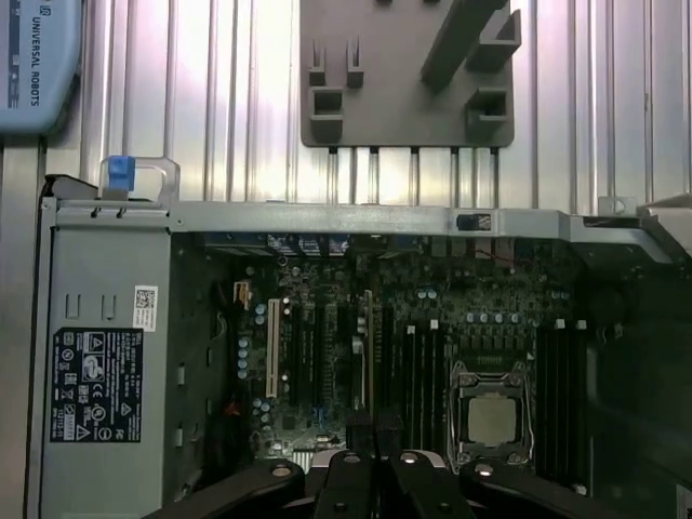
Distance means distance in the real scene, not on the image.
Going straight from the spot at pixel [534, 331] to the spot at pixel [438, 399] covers 4.3 inches.
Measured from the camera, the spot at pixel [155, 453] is 9.4 inches away.
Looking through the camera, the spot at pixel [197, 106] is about 16.2 inches away.
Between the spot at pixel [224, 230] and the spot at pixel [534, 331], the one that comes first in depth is the spot at pixel [224, 230].
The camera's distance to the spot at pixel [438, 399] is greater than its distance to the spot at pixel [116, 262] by 5.8 inches.
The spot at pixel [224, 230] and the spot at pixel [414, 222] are 4.2 inches apart.
